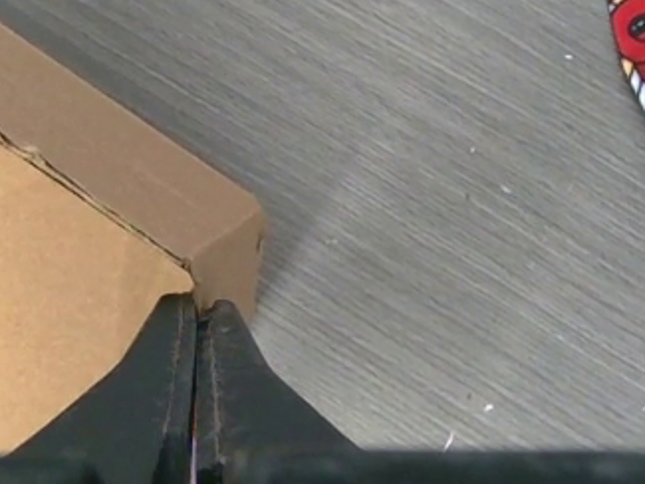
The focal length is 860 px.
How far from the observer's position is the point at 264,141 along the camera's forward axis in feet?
1.227

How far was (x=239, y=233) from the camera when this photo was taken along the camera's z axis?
187mm

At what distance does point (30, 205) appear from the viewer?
18.0 cm

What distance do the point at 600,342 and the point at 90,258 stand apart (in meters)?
0.255

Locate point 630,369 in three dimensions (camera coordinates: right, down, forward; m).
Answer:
(0.124, 0.052, 0.372)

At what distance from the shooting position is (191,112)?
14.71 inches

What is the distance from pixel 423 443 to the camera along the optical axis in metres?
0.366

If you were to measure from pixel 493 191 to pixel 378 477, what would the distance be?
1.149ft

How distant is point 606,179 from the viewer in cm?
37.9

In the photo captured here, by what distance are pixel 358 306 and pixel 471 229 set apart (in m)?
0.058

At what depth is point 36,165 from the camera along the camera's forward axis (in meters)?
0.180

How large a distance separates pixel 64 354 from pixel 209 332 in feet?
0.234

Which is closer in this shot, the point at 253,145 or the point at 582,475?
the point at 582,475

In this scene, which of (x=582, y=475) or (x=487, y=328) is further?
(x=487, y=328)

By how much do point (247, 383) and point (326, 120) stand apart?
0.283m

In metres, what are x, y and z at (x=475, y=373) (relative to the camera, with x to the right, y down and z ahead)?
(0.062, 0.054, 0.369)

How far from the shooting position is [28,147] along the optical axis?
177 mm

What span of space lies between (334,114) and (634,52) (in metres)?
0.129

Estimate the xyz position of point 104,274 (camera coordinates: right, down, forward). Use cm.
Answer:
(-4.7, 0.7, 18.1)

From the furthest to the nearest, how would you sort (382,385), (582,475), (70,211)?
(382,385) → (70,211) → (582,475)

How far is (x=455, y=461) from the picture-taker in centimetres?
3.5

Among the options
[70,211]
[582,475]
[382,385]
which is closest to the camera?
[582,475]
